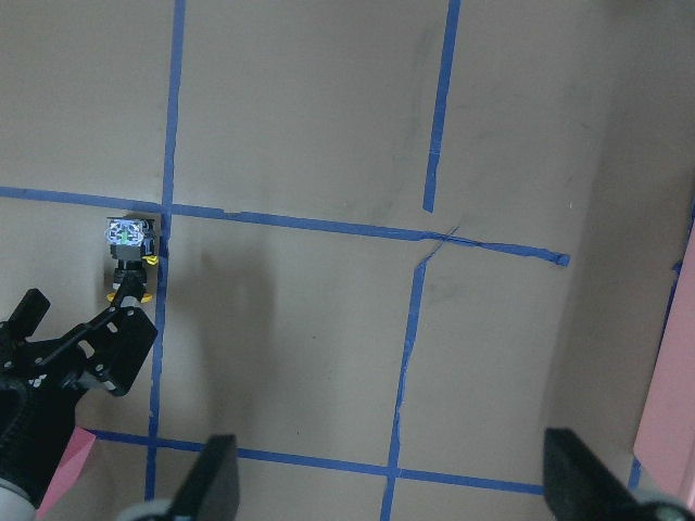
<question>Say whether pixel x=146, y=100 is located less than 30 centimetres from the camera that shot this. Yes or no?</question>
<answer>No</answer>
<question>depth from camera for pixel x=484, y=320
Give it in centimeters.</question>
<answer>47.3 centimetres</answer>
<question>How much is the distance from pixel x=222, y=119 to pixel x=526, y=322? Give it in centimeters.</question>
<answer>33.8 centimetres</answer>
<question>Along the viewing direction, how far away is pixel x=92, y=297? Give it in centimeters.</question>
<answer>48.9 centimetres</answer>
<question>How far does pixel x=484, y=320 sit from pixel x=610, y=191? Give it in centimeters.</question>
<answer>16.2 centimetres</answer>
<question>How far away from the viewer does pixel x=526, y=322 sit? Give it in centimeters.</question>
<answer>47.2 centimetres</answer>
